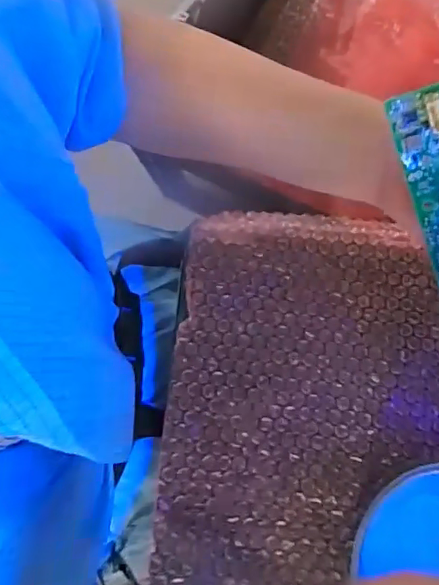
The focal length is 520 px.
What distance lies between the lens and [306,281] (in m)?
0.41

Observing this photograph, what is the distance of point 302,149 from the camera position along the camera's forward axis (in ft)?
0.97

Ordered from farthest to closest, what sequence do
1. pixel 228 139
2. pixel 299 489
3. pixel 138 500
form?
pixel 138 500
pixel 299 489
pixel 228 139

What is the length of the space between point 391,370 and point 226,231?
0.555ft

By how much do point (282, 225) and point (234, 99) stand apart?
0.468ft

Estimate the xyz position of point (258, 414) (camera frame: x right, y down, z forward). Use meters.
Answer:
(0.032, 0.090, 0.408)

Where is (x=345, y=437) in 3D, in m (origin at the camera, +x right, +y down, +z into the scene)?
(0.097, 0.108, 0.400)

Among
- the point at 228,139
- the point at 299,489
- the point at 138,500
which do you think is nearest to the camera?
the point at 228,139

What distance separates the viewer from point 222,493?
404 millimetres

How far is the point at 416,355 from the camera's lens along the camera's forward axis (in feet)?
1.30

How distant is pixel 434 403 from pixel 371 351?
60 mm

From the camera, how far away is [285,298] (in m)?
0.41

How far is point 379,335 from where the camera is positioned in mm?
403

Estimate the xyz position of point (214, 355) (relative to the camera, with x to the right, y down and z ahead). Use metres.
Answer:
(-0.001, 0.047, 0.415)

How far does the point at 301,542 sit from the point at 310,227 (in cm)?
23.2

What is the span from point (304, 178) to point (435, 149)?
0.370 feet

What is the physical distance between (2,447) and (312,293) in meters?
0.25

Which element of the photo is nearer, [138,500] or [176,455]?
[176,455]

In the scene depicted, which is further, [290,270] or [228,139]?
[290,270]

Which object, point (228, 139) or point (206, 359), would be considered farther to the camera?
point (206, 359)

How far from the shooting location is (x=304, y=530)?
0.39 meters

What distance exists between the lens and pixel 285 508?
1.298ft

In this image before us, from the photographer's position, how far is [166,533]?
0.40 m
